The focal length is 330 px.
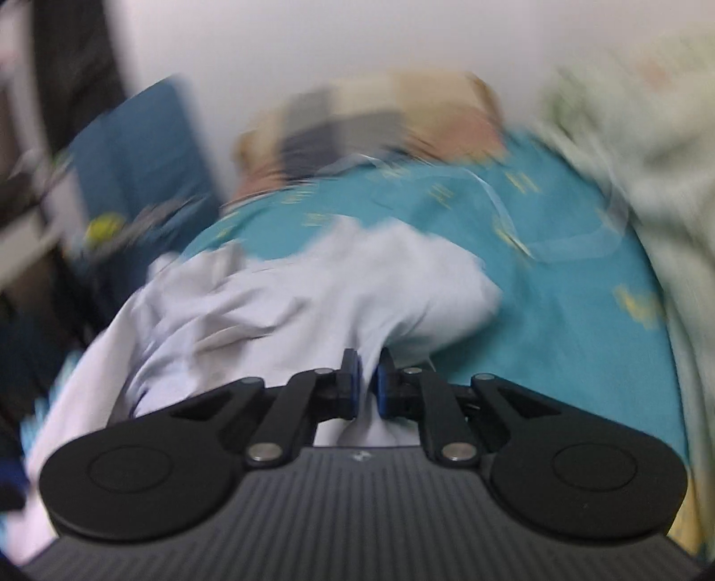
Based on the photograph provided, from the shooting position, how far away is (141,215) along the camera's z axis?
3.352 ft

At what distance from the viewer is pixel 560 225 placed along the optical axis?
13.93 inches

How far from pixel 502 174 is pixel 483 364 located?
1.527 ft

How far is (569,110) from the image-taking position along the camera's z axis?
486mm

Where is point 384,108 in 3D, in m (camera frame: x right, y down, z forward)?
(0.057, -0.448, 0.808)

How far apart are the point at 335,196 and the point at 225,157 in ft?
2.520

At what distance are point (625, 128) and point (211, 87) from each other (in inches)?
50.16

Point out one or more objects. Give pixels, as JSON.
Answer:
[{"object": "shirt", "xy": [312, 303]}]

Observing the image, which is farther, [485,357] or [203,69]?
[203,69]

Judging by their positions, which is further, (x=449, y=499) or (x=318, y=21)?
(x=318, y=21)

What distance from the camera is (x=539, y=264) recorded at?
305 millimetres

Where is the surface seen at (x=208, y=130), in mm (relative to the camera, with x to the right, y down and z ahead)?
(-600, -563, 1100)

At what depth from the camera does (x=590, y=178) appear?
1.389 feet

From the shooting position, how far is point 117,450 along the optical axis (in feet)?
0.153

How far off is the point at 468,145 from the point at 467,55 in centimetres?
50.7

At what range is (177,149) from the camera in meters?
1.080

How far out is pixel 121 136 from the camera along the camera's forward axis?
100.2 centimetres
